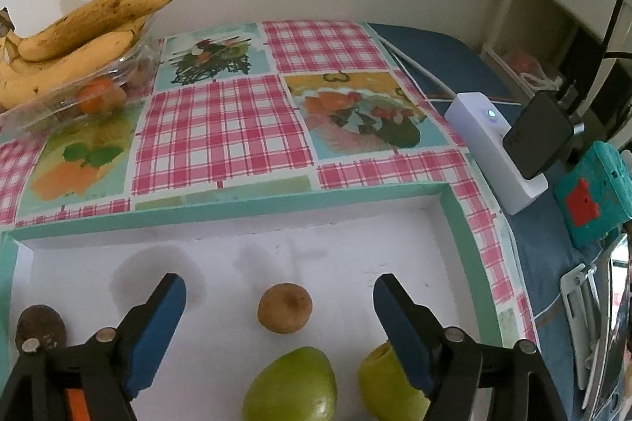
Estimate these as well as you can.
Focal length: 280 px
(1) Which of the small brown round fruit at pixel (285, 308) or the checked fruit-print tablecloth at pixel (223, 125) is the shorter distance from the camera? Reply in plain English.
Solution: That's the small brown round fruit.
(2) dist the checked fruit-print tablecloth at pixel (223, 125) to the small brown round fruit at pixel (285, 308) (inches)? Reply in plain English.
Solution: It comes to 5.5 inches.
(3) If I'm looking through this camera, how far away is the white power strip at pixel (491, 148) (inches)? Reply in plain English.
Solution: Roughly 7.2 inches.
